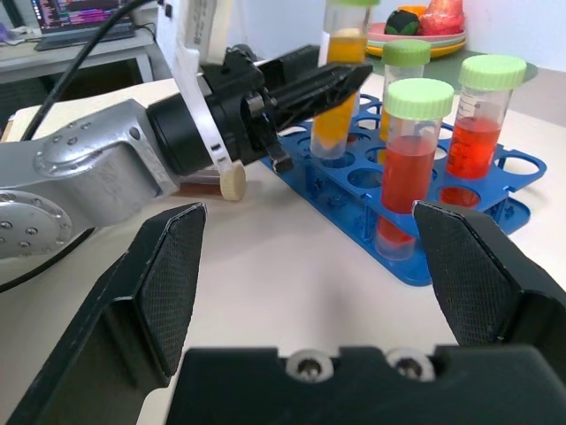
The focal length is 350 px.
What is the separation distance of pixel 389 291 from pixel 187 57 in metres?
0.179

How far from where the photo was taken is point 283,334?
20.2 cm

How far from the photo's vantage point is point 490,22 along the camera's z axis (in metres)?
0.590

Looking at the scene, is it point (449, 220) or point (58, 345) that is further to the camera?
point (449, 220)

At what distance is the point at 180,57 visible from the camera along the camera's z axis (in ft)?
0.559

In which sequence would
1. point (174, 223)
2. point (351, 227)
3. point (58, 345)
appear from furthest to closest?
point (351, 227) > point (174, 223) > point (58, 345)

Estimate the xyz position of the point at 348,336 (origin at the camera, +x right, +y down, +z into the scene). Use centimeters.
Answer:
(3.8, 7.0, 19.8)

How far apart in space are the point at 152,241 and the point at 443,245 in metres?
0.068

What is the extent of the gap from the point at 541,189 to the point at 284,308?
24.0 centimetres

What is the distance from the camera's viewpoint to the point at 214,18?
167 millimetres

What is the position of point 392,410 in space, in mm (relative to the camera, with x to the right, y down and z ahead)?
(13, 24, 42)

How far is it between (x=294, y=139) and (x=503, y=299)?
0.261 meters

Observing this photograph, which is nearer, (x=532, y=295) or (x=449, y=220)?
(x=532, y=295)

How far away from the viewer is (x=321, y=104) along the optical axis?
0.694 ft

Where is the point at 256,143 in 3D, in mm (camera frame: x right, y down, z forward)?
(-14, -40, 207)

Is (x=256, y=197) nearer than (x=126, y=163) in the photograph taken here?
No

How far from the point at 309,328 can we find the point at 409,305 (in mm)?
63

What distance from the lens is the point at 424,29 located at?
2.045 feet

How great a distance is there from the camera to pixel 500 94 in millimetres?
204

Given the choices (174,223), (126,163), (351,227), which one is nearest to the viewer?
(174,223)

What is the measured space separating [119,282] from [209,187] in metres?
0.273

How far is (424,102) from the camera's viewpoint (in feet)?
0.572

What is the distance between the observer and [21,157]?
0.189m
